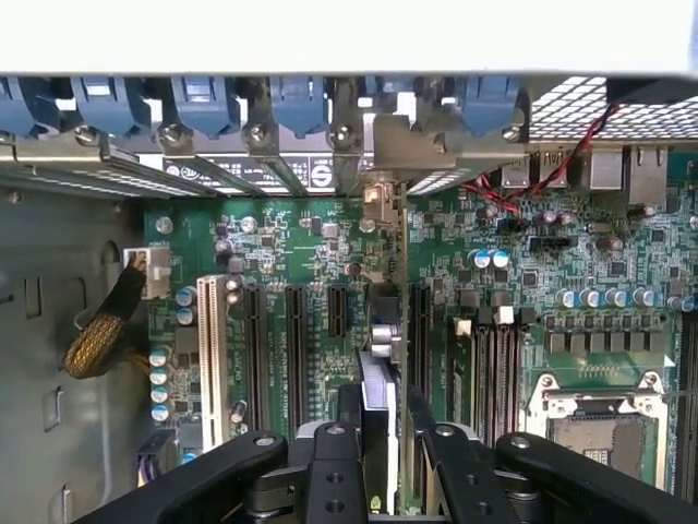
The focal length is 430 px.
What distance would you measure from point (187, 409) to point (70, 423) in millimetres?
59

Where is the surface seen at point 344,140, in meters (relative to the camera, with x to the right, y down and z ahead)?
(-0.001, -0.030, 0.102)

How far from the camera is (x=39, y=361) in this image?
0.147m

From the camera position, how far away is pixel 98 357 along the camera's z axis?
147 mm

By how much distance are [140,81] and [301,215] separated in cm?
12.4

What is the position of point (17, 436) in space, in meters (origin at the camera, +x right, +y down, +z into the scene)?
(-0.107, 0.055, 0.137)

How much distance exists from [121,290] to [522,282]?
0.597 feet

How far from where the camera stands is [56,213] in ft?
0.513

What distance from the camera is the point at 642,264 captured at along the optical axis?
21.7 cm

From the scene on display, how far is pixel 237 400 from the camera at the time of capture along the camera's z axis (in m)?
0.215

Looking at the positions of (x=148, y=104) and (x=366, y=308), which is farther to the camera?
(x=366, y=308)

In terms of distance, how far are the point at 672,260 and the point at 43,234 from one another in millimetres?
282

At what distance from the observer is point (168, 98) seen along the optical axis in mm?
96

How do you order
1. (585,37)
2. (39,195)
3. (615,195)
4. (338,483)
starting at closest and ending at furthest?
1. (585,37)
2. (338,483)
3. (39,195)
4. (615,195)

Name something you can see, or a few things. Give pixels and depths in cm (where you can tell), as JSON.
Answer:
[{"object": "CPU socket", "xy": [605, 431], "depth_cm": 22.1}, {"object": "green motherboard", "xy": [305, 262], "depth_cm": 21.3}, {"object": "gpu", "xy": [385, 326]}]

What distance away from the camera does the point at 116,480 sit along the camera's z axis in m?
0.194

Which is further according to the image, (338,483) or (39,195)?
(39,195)

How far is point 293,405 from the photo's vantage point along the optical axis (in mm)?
216
